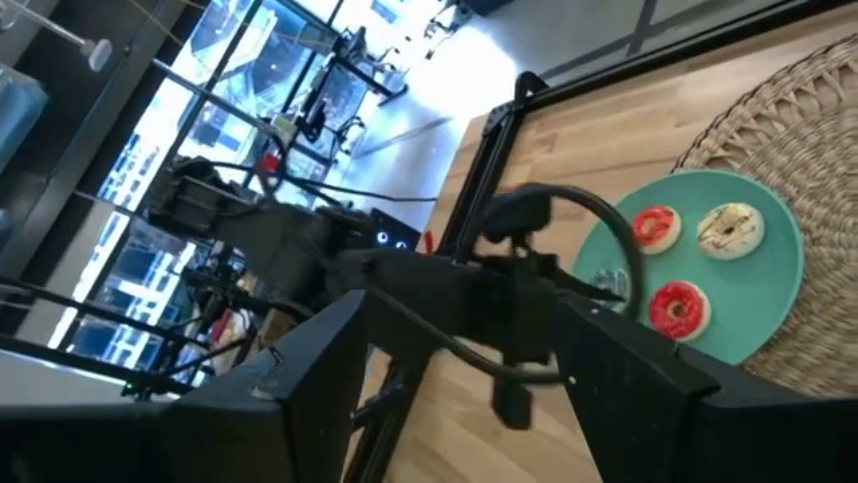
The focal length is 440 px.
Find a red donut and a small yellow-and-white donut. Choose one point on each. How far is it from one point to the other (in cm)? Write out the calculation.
Red donut: at (680, 310), depth ≈ 35.6 cm
Small yellow-and-white donut: at (731, 228), depth ≈ 35.3 cm
Gap in the image plane ≈ 7.8 cm
Depth gap = 35.6 - 35.3 = 0.3 cm
Straight-line distance = sqrt(gap in the image plane^2 + depth gap^2) = sqrt(7.8^2 + 0.3^2) = 7.8 cm
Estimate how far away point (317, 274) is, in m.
0.31
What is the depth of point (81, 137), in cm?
350.0
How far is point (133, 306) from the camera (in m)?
3.79
